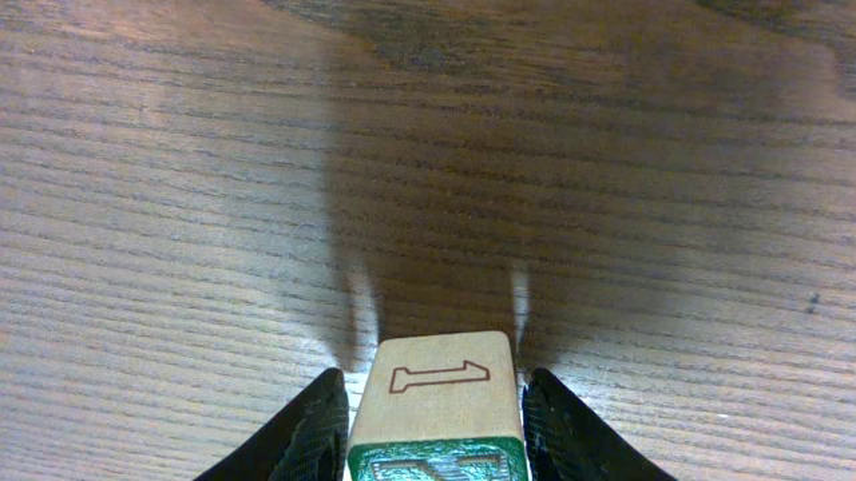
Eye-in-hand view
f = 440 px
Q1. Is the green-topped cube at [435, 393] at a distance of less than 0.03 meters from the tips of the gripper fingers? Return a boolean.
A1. true

